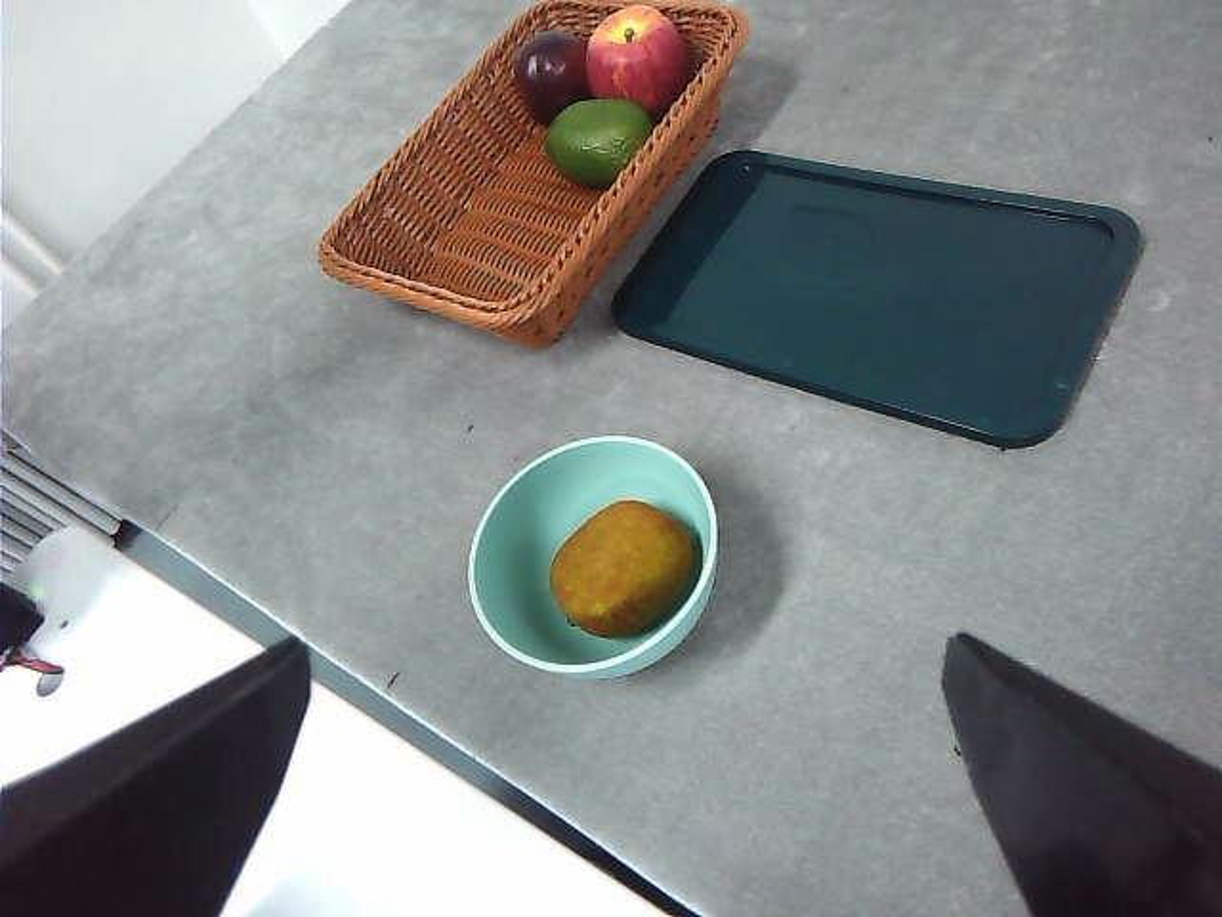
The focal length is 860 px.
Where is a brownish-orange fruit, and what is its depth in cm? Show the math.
Position in the image: (623, 566)
Edge pixels: (570, 619), (681, 520)
Span in the image = √((681 - 570)² + (619 - 520)²) = 149 px
Actual span ≈ 7.0 cm
Depth = focal length × actual span / span in the image = 860 × 7.0 / 149 = 40.4 cm
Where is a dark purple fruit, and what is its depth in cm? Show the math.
Position in the image: (554, 71)
Edge pixels: (524, 91), (585, 48)
Span in the image = √((585 - 524)² + (91 - 48)²) = 75 px
Actual span ≈ 5.1 cm
Depth = focal length × actual span / span in the image = 860 × 5.1 / 75 = 58.5 cm
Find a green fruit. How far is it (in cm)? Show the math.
Position in the image: (598, 136)
Edge pixels: (564, 175), (623, 100)
Span in the image = √((623 - 564)² + (175 - 100)²) = 95 px
Actual span ≈ 6.1 cm
Depth = focal length × actual span / span in the image = 860 × 6.1 / 95 = 55.2 cm
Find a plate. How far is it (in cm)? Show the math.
Position in the image: (881, 289)
Edge pixels: (670, 216), (1101, 341)
Span in the image = √((1101 - 670)² + (341 - 216)²) = 449 px
Actual span ≈ 26.9 cm
Depth = focal length × actual span / span in the image = 860 × 26.9 / 449 = 51.5 cm
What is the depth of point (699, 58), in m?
0.59
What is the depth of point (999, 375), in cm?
44.0
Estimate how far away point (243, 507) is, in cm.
54.6
